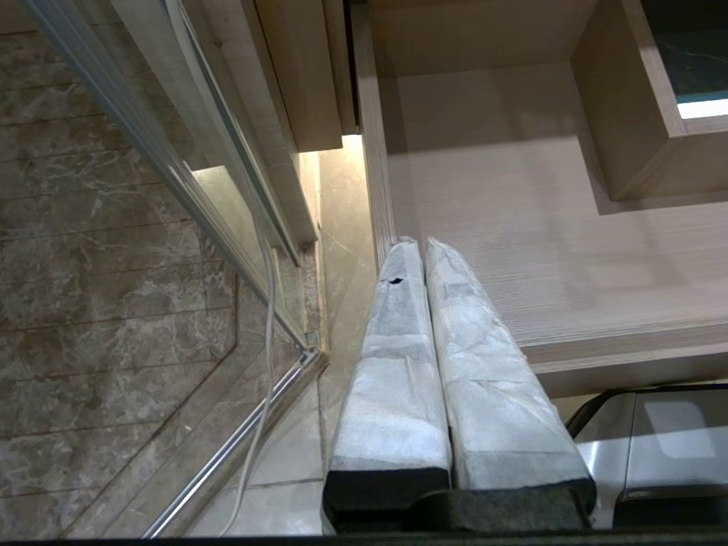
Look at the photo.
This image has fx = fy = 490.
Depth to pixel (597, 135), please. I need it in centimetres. 20.9 cm.
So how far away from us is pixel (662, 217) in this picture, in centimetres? 20.2 cm.
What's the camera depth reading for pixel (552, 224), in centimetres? 20.3 cm.
